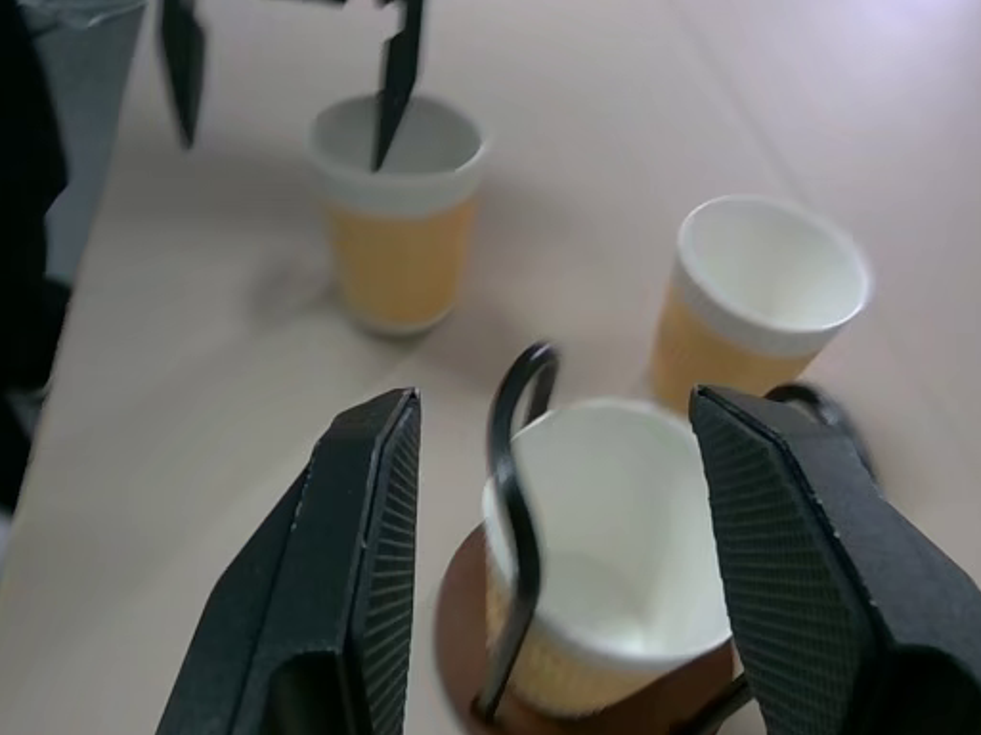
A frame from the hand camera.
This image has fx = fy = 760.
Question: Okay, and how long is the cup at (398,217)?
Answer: It comes to about 0.084 meters.

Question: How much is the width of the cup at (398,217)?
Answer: Around 0.058 meters, I'd say.

